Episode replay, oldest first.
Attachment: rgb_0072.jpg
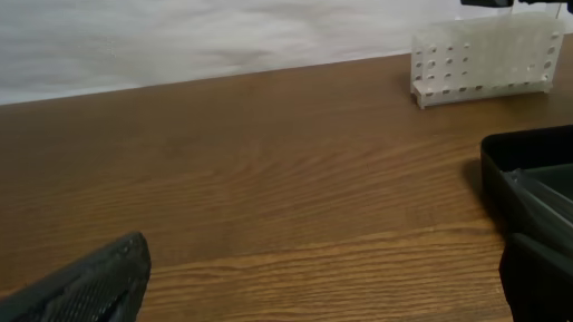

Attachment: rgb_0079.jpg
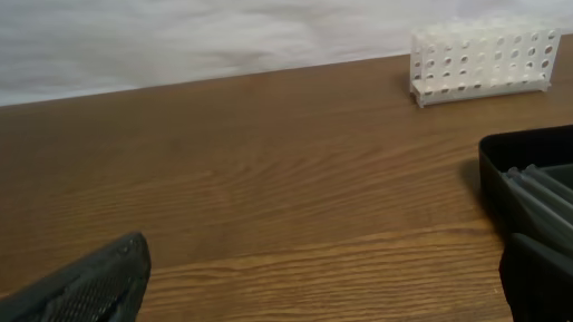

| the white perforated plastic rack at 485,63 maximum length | 7.3 in. |
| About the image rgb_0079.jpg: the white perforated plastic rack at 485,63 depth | 17.9 in. |
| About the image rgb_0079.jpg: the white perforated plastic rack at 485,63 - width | 3.9 in. |
